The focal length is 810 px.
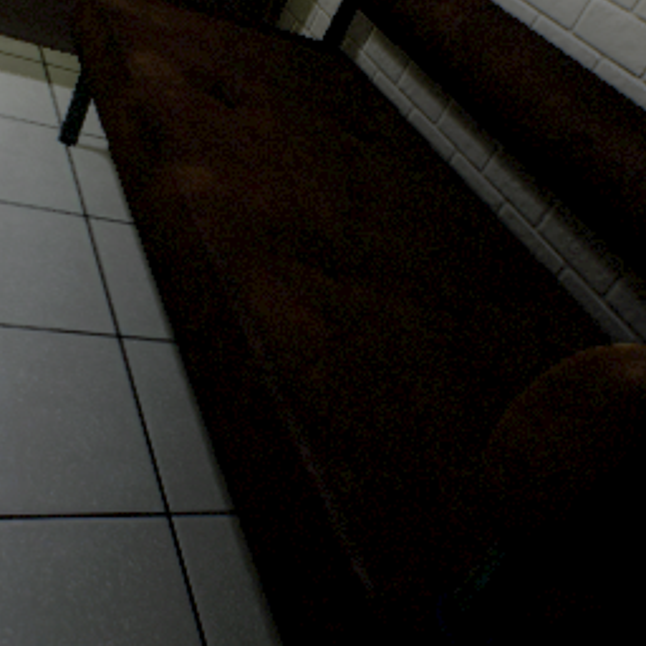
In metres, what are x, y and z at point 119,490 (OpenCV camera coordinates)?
(-0.40, 0.31, 1.56)

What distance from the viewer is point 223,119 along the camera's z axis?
1751mm

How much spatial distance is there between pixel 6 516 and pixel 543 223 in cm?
131

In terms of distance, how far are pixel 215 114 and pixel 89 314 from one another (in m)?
0.57

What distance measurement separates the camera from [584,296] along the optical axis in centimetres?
181

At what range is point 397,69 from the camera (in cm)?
242

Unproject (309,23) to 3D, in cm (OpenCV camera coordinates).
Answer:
(-6, -111, 287)

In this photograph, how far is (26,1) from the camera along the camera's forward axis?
251cm

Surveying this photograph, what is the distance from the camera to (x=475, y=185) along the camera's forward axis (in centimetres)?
211

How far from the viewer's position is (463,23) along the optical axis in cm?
199

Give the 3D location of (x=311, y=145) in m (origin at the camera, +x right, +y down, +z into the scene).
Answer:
(-0.03, -0.43, 1.86)

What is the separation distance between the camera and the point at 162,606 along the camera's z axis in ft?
4.68

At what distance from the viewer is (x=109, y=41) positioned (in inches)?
73.9

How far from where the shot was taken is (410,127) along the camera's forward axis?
2.32 m

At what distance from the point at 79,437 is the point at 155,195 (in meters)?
0.51
